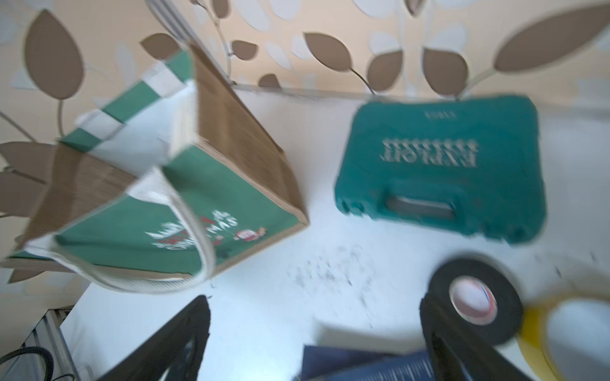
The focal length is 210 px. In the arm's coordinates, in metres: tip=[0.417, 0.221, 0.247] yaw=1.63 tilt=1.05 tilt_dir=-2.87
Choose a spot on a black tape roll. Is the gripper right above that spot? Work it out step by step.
Black tape roll: pixel (500, 330)
Where the gripper would land: (372, 320)
Offset right in the picture ≈ 0.133 m
Offset up in the picture ≈ -0.008 m
Picture right, in the arm's axes = (cos(yaw), sin(yaw)) = (cos(1.63), sin(1.63)) = (-0.059, 0.998)
Picture up, in the arm's axes = (-sin(yaw), cos(yaw)) = (-0.998, -0.059)
Move = offset right × picture right + offset up × picture up = 0.133 × (-0.059, 0.998) + (-0.008) × (-0.998, -0.059) = (0.000, 0.133) m
Goal = tip + move = (0.417, 0.221) + (0.000, 0.133) = (0.417, 0.354) m
Distance to move = √(0.000² + 0.133²) = 0.133 m
Lined up (within 0.02 m)? 0.133 ≥ 0.02, so no
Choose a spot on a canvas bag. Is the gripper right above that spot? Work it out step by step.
Canvas bag: pixel (223, 193)
Where the gripper would land: (372, 320)
Offset right in the picture ≈ -0.134 m
Offset up in the picture ≈ 0.116 m
Picture right, in the arm's axes = (cos(yaw), sin(yaw)) = (cos(1.63), sin(1.63)) = (-0.059, 0.998)
Picture up, in the arm's axes = (-sin(yaw), cos(yaw)) = (-0.998, -0.059)
Move = offset right × picture right + offset up × picture up = -0.134 × (-0.059, 0.998) + 0.116 × (-0.998, -0.059) = (-0.108, -0.141) m
Goal = tip + move = (0.417, 0.221) + (-0.108, -0.141) = (0.309, 0.080) m
Distance to move = √((-0.108)² + (-0.141)²) = 0.178 m
Lined up (within 0.02 m)? 0.178 ≥ 0.02, so no
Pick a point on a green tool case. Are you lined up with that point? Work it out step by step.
Green tool case: pixel (441, 164)
Where the gripper would land: (372, 320)
Offset right in the picture ≈ 0.120 m
Offset up in the picture ≈ 0.168 m
Picture right, in the arm's axes = (cos(yaw), sin(yaw)) = (cos(1.63), sin(1.63)) = (-0.059, 0.998)
Picture up, in the arm's axes = (-sin(yaw), cos(yaw)) = (-0.998, -0.059)
Move = offset right × picture right + offset up × picture up = 0.120 × (-0.059, 0.998) + 0.168 × (-0.998, -0.059) = (-0.175, 0.110) m
Goal = tip + move = (0.417, 0.221) + (-0.175, 0.110) = (0.242, 0.331) m
Distance to move = √((-0.175)² + 0.110²) = 0.207 m
Lined up (within 0.02 m)? 0.207 ≥ 0.02, so no
